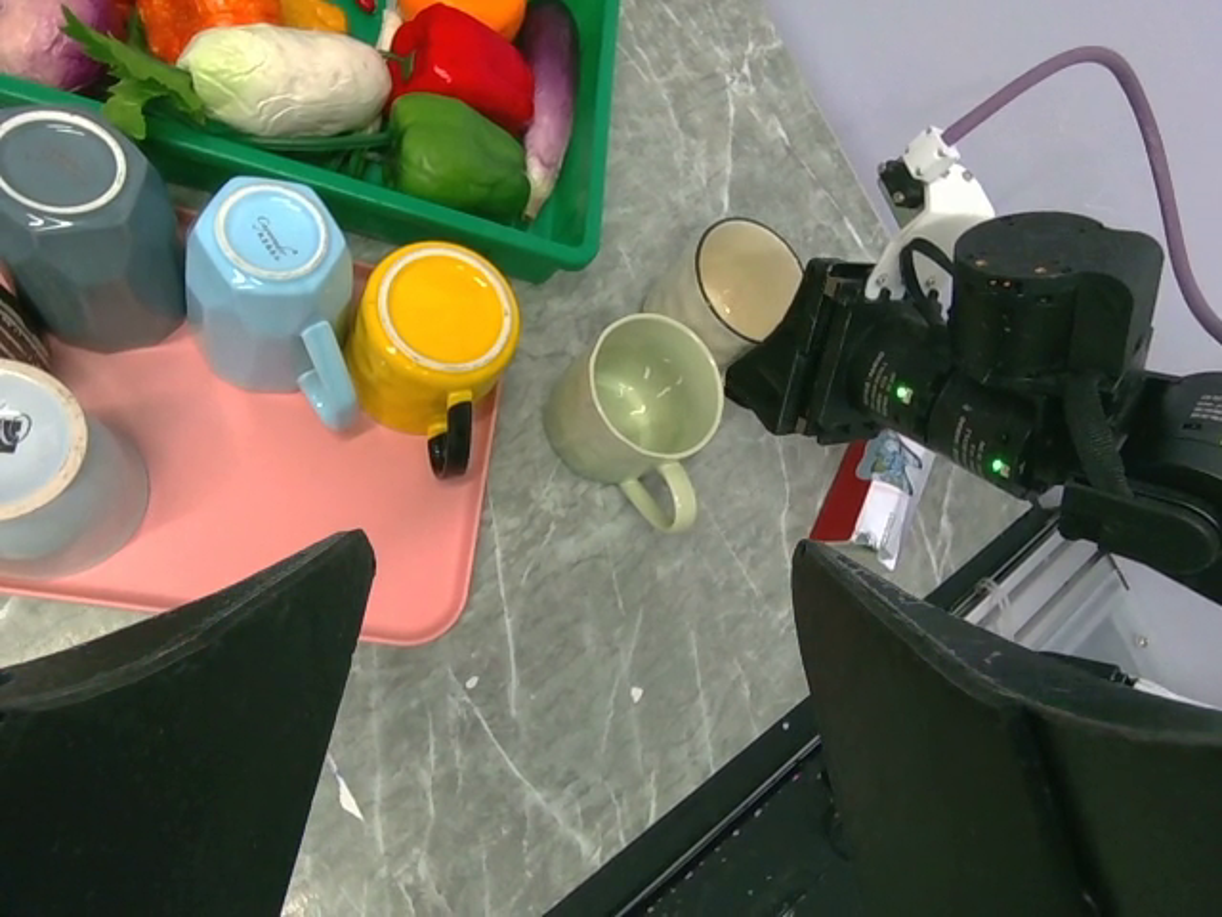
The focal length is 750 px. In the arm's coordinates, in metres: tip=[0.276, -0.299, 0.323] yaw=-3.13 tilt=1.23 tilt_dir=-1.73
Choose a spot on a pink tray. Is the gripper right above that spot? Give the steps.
Pink tray: at (252, 478)
Where the gripper would land: (361, 647)
Gap right in the picture ≈ -0.068 m
Gap up in the picture ≈ 0.088 m
Picture right, in the arm's axes = (cos(yaw), sin(yaw)) = (cos(-3.13), sin(-3.13)) = (-1.000, -0.012)
Picture up, in the arm's axes = (-sin(yaw), cos(yaw)) = (0.012, -1.000)
Move = gap right · picture right + gap up · picture up = -0.068 · (-1.000, -0.012) + 0.088 · (0.012, -1.000) = (0.069, -0.087) m
Goal = tip + move = (0.276, -0.299) + (0.069, -0.087) = (0.345, -0.386) m
Length of the move = √(0.069² + (-0.087)²) = 0.111 m
Lined up (within 0.02 m)? 0.111 ≥ 0.02, so no
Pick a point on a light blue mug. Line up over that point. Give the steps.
Light blue mug: at (270, 262)
Where the gripper would land: (361, 647)
Gap right in the picture ≈ -0.073 m
Gap up in the picture ≈ 0.158 m
Picture right, in the arm's axes = (cos(yaw), sin(yaw)) = (cos(-3.13), sin(-3.13)) = (-1.000, -0.012)
Picture up, in the arm's axes = (-sin(yaw), cos(yaw)) = (0.012, -1.000)
Move = gap right · picture right + gap up · picture up = -0.073 · (-1.000, -0.012) + 0.158 · (0.012, -1.000) = (0.075, -0.157) m
Goal = tip + move = (0.276, -0.299) + (0.075, -0.157) = (0.351, -0.456) m
Length of the move = √(0.075² + (-0.157)²) = 0.174 m
Lined up to begin with (within 0.02 m)? 0.174 ≥ 0.02, so no
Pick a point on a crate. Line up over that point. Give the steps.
Crate: at (562, 239)
Where the gripper would land: (361, 647)
Gap right in the picture ≈ 0.095 m
Gap up in the picture ≈ 0.268 m
Picture right, in the arm's axes = (cos(yaw), sin(yaw)) = (cos(-3.13), sin(-3.13)) = (-1.000, -0.012)
Picture up, in the arm's axes = (-sin(yaw), cos(yaw)) = (0.012, -1.000)
Move = gap right · picture right + gap up · picture up = 0.095 · (-1.000, -0.012) + 0.268 · (0.012, -1.000) = (-0.092, -0.269) m
Goal = tip + move = (0.276, -0.299) + (-0.092, -0.269) = (0.184, -0.568) m
Length of the move = √((-0.092)² + (-0.269)²) = 0.284 m
Lined up to begin with (within 0.02 m)? 0.284 ≥ 0.02, so no
